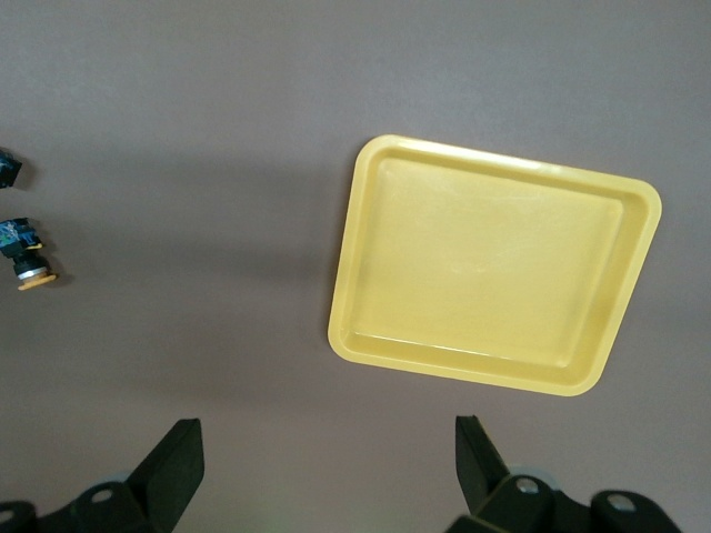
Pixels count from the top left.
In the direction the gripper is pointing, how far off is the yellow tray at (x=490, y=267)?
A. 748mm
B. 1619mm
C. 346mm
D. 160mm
C.

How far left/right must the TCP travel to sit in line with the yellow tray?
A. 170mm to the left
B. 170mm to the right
B.

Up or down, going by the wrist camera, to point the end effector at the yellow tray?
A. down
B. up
B.

